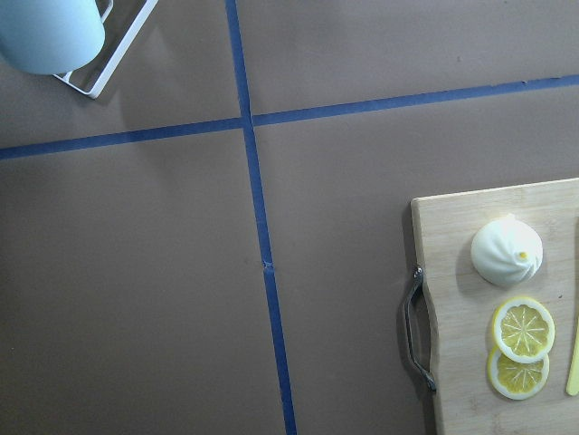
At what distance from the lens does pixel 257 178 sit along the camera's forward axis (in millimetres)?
383

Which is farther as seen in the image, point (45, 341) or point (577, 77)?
point (577, 77)

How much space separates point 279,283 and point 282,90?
6.92 inches

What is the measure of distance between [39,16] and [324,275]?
0.286 metres

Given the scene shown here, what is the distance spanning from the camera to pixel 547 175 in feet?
1.306

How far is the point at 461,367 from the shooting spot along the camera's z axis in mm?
378

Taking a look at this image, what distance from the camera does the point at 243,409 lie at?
383mm

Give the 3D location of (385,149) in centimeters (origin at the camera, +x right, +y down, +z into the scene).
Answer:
(8.9, -6.5, 38.9)

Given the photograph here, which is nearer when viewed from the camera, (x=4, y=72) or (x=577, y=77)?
(x=4, y=72)

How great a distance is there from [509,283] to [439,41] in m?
0.228

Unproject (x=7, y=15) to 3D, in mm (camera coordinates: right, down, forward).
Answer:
(-166, -120, 246)

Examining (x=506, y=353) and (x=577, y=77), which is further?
(x=577, y=77)

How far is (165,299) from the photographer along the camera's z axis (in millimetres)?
378

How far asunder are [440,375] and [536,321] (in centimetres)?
10.0

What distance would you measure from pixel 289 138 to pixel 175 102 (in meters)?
0.108

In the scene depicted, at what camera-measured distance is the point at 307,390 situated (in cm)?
38.6

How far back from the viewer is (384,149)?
38.9 cm

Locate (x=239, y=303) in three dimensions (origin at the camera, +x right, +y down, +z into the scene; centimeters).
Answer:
(-4.6, 7.5, 38.2)

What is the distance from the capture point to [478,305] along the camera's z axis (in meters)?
0.378

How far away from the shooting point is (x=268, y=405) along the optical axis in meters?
0.384

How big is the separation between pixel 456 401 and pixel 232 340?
20.9cm
